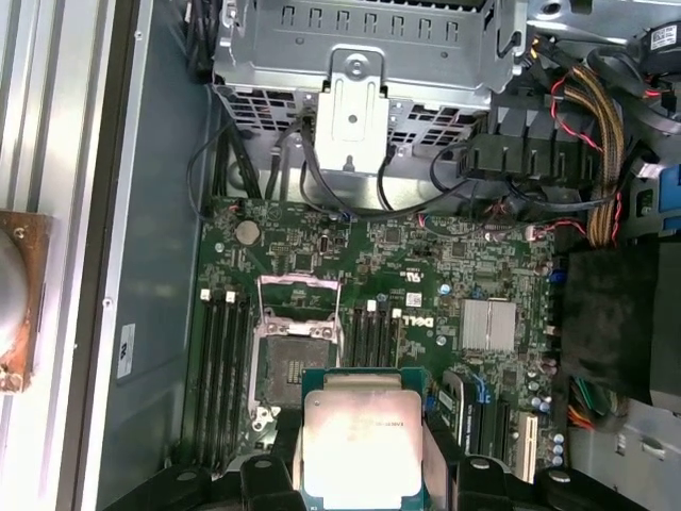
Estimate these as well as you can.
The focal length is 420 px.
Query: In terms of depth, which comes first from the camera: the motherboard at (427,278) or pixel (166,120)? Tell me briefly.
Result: Closer: pixel (166,120)
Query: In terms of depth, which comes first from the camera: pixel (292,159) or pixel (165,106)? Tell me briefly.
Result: Closer: pixel (165,106)
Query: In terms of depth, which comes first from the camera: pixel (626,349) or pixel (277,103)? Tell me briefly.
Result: Closer: pixel (626,349)
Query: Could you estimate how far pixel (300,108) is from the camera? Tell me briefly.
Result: Maybe 13 inches.
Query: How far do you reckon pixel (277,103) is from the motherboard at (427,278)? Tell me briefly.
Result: Looks like 7 inches.
